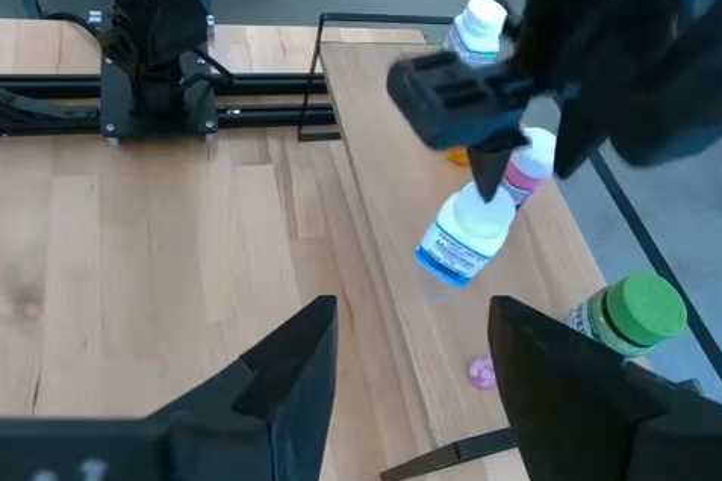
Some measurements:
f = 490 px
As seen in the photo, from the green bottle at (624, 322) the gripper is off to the left.
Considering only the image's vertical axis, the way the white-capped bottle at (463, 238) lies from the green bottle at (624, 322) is up.
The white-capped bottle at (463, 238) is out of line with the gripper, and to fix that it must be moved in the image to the left.
